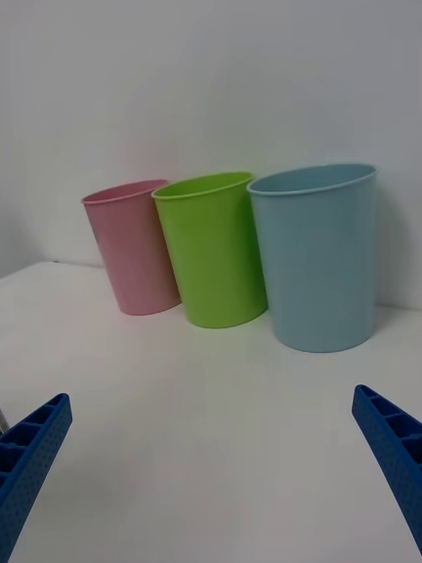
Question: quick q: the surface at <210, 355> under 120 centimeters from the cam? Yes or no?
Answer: yes

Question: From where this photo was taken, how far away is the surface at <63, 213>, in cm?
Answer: 102.5 centimeters

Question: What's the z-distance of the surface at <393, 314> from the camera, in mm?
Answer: 576 millimeters

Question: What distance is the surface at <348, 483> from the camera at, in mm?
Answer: 336 millimeters

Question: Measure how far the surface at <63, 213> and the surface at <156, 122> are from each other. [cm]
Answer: 43.8 centimeters

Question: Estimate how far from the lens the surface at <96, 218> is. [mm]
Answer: 671 millimeters

